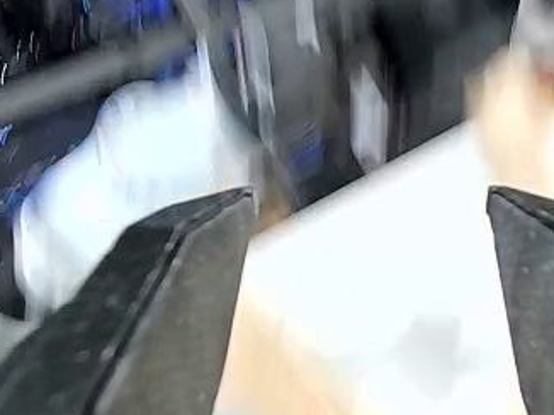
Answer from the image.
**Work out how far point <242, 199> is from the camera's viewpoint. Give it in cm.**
Approx. 9.5 cm

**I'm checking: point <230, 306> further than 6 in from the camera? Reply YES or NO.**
NO

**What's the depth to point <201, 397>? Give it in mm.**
Approx. 81 mm

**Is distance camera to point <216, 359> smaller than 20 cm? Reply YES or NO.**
YES

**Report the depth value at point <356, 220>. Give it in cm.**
Approx. 63.2 cm

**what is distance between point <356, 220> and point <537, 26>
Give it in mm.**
Approx. 678 mm

